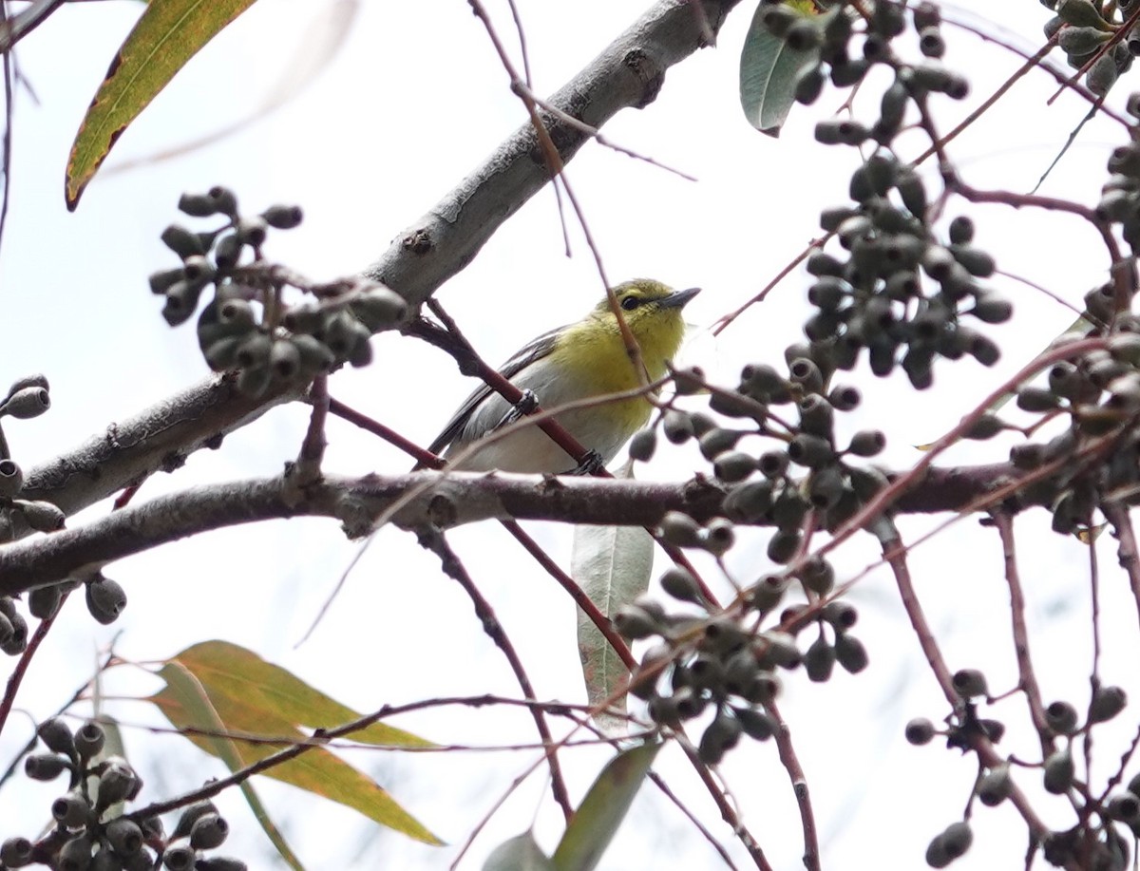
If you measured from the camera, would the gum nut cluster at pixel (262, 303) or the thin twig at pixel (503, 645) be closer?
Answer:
gum nut cluster
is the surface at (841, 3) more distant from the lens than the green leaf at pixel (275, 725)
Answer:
No.
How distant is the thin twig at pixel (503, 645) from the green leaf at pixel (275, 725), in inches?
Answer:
6.2
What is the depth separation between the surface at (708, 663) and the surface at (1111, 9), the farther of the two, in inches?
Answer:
7.6
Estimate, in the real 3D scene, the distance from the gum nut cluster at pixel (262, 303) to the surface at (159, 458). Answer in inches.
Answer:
9.8
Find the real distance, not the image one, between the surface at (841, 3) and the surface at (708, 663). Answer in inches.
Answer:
8.7
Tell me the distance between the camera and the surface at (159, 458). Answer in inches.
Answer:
34.4
